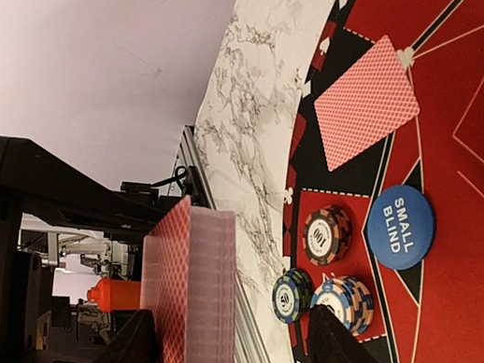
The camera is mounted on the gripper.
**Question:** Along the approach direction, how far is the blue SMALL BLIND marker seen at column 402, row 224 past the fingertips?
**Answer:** 0.067 m more.

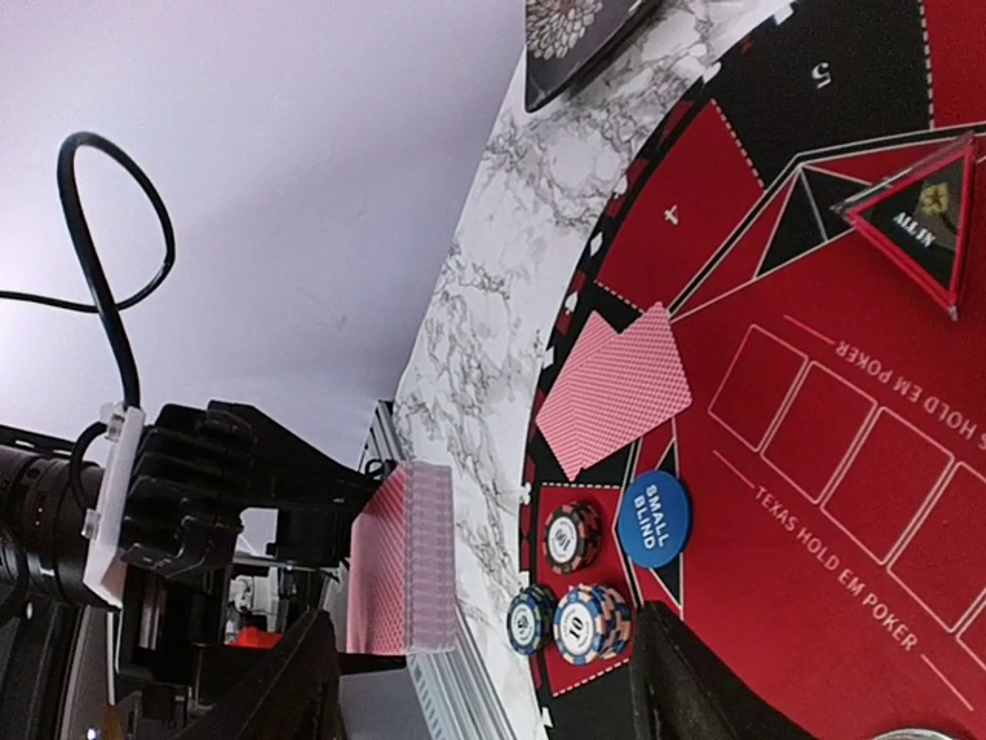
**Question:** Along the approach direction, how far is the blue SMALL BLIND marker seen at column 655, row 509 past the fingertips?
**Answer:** 0.127 m more.

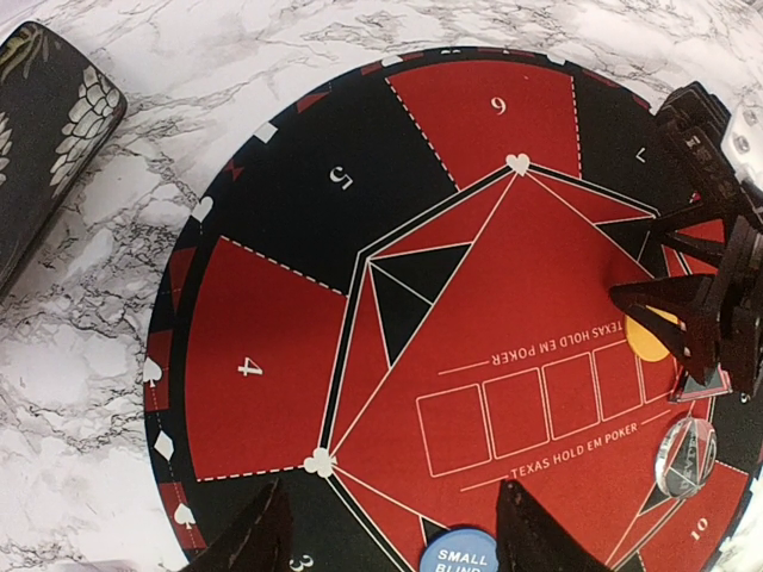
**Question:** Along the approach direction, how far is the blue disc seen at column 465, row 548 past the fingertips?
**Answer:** 0.055 m more.

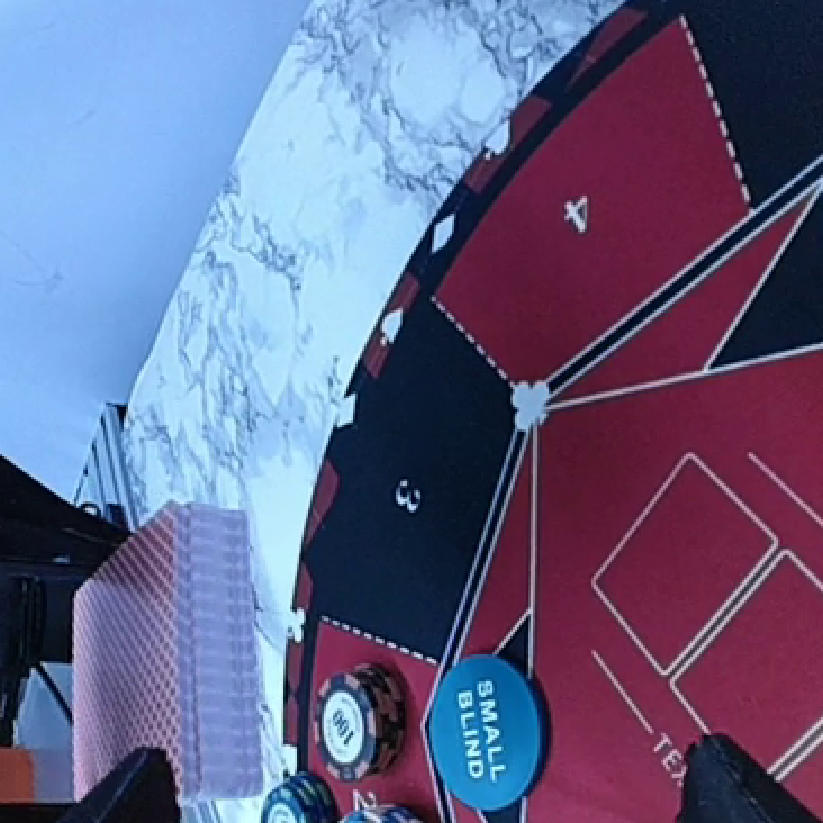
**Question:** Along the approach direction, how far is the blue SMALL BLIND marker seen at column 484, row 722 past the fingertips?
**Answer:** 0.092 m more.

